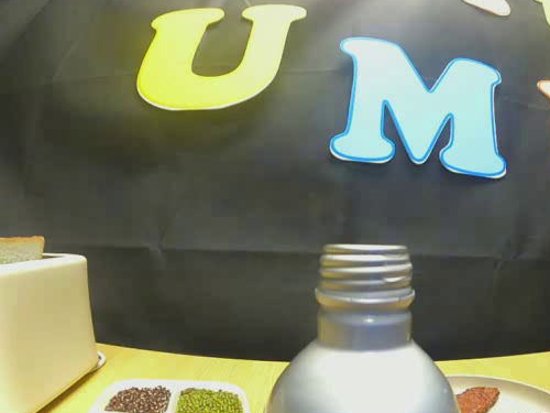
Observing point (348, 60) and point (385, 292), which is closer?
point (385, 292)

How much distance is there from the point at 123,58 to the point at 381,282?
730mm

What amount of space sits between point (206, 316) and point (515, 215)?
0.555 metres

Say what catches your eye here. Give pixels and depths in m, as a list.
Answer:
- silver bottle (361, 393): 0.080 m

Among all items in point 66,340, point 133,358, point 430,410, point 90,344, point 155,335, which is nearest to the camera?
point 430,410

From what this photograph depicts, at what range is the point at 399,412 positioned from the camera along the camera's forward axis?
0.244 feet

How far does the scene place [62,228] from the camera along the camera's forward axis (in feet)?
1.840

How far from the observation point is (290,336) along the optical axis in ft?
1.663

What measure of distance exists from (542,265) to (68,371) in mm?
744

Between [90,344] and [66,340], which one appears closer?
[66,340]

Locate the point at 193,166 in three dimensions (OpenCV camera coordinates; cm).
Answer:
(-13.1, -7.5, 56.5)

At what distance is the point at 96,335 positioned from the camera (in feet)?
1.721

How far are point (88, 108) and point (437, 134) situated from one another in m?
0.631

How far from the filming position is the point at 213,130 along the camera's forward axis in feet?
1.883

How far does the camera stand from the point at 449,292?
0.509 meters

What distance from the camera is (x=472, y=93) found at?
22.83 inches

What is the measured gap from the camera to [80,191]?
22.45 inches

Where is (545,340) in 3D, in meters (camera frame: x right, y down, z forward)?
(0.494, 0.270, 0.484)
